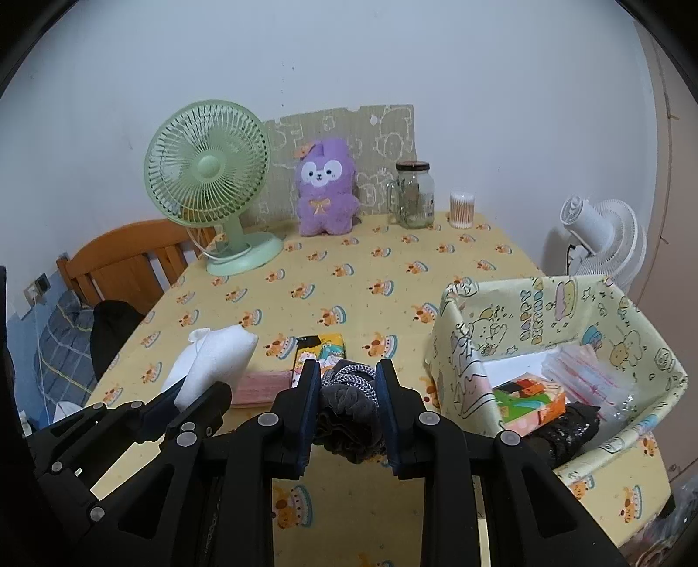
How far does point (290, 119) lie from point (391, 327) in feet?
1.768

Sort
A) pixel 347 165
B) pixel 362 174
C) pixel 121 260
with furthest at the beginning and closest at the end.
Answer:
pixel 121 260 > pixel 362 174 > pixel 347 165

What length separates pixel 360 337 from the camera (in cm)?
30.6

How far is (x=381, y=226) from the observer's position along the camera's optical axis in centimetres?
58.5

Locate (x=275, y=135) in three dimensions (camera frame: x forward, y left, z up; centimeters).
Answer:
(54.5, 17.3, 39.8)

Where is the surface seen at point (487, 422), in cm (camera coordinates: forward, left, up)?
(10.6, -6.7, -5.8)

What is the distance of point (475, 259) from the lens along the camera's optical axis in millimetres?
421

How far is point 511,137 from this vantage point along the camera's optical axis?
1.660ft

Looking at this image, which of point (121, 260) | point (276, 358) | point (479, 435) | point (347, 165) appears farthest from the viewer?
point (121, 260)

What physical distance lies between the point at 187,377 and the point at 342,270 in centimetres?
33.5

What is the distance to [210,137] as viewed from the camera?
31.9cm

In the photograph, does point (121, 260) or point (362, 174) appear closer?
point (362, 174)

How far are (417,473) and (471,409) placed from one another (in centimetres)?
7.5

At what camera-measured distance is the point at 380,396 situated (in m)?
0.102

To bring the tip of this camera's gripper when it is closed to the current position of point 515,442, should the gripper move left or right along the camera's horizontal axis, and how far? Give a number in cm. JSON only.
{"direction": "right", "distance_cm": 5.1}

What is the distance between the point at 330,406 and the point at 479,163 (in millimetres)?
692

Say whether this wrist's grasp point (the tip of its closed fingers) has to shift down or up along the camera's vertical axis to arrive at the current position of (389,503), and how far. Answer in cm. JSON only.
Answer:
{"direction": "down", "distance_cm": 11.2}

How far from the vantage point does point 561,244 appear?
2.173 feet

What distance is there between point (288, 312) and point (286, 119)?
47.7cm

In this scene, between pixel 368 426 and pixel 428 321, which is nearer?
pixel 368 426

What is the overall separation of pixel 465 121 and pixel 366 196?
0.328 meters

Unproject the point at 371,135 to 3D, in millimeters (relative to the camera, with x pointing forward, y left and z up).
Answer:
(546, -57, 388)

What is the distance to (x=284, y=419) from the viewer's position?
8.1 cm

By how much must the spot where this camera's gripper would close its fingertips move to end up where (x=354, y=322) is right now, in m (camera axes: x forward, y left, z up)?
(0.199, -0.008, 0.009)

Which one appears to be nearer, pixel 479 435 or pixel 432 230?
pixel 479 435

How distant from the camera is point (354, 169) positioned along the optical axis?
1.765 feet

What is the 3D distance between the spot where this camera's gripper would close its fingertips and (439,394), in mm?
118
